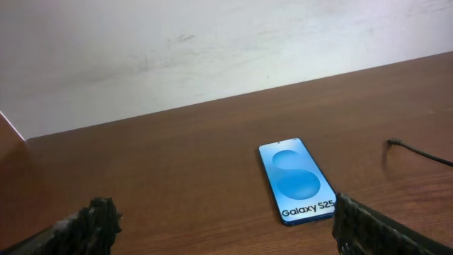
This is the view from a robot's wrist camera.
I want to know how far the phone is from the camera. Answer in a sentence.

That's 30.1 cm.

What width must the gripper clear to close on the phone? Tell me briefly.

Just about 7.4 cm.

